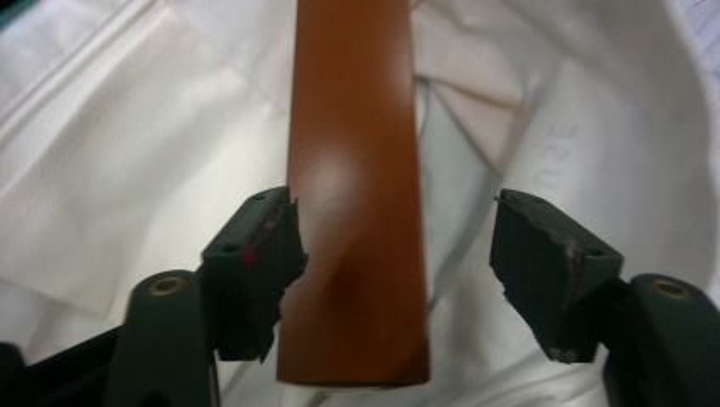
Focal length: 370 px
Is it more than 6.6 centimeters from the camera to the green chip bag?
I can't spot any green chip bag.

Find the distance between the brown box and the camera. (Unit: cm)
~13.2 centimeters

